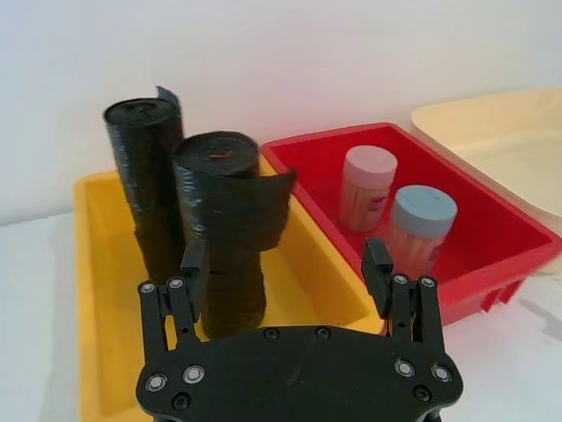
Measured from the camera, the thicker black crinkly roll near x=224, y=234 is 212 millimeters away.
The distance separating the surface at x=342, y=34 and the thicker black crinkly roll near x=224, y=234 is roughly 363 millimeters.
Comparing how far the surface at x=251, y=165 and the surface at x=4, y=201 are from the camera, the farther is the surface at x=4, y=201.
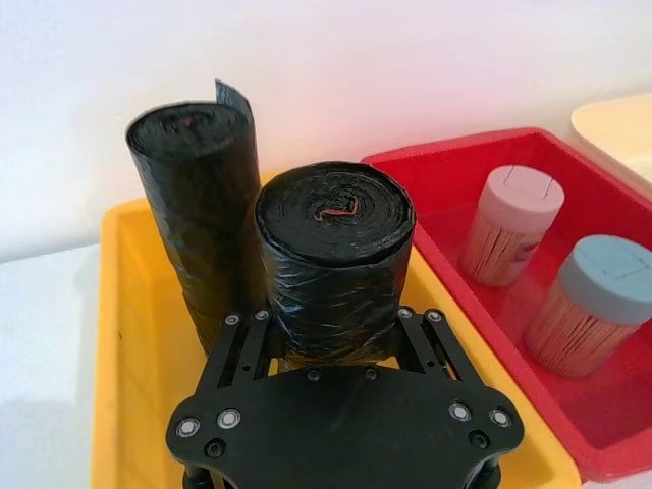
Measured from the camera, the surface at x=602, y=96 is 495 millimeters away.
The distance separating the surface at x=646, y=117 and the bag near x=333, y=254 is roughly 518 millimeters.
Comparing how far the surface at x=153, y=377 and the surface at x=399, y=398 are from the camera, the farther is the surface at x=153, y=377.
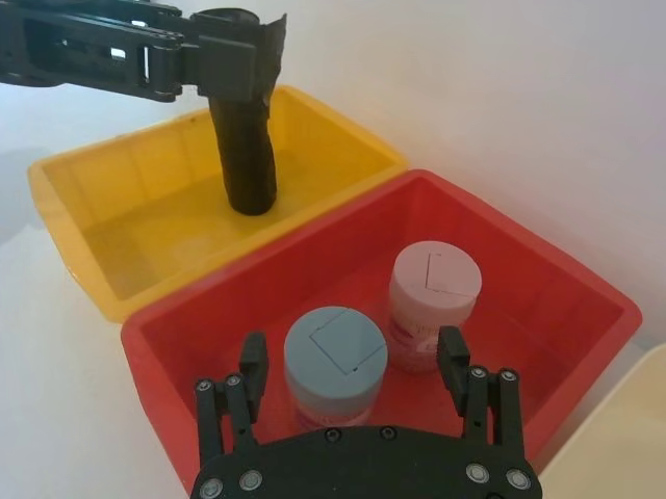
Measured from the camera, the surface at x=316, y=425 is 204 millimeters away.
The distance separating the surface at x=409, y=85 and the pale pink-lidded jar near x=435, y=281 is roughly 235 millimeters.
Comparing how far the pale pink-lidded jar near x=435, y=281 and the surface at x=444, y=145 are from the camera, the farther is the surface at x=444, y=145.
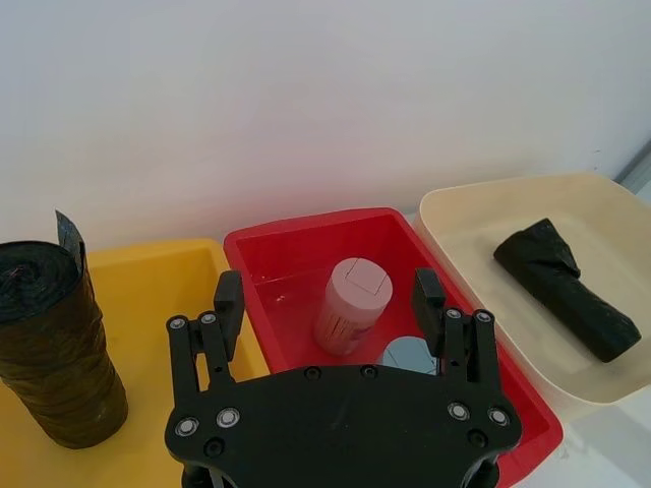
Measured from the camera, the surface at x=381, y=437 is 99 millimeters away.
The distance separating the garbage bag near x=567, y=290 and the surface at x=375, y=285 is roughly 274 millimeters.
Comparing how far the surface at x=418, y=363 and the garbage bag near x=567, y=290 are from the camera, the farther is the garbage bag near x=567, y=290.
